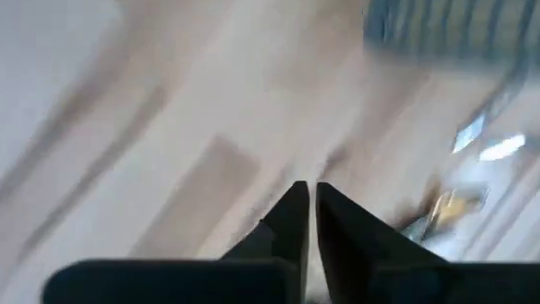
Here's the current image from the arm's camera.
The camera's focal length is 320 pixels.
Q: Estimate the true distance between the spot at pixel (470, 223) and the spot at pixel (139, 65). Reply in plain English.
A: Going straight from the spot at pixel (470, 223) to the spot at pixel (139, 65) covers 0.383 metres.
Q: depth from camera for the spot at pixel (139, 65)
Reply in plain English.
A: The camera sees the spot at pixel (139, 65) at a depth of 0.191 metres.
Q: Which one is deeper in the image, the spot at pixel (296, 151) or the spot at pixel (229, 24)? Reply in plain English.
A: Seen from the camera, of the spot at pixel (229, 24) and the spot at pixel (296, 151) the further one is the spot at pixel (296, 151).
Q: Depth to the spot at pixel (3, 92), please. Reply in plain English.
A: The distance from the camera to the spot at pixel (3, 92) is 0.173 metres.
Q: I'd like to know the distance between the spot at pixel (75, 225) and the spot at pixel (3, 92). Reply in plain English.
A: Between the spot at pixel (75, 225) and the spot at pixel (3, 92), the distance is 0.088 metres.
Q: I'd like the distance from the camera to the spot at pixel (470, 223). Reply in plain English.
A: Measured from the camera, the spot at pixel (470, 223) is 0.363 metres away.
